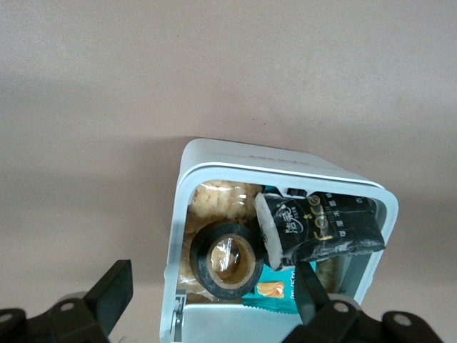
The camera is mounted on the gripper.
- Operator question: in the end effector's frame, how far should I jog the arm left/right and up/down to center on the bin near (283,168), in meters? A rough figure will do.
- right: 0.04m, then up: 0.07m
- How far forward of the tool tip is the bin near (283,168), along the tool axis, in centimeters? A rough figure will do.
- approximately 1cm
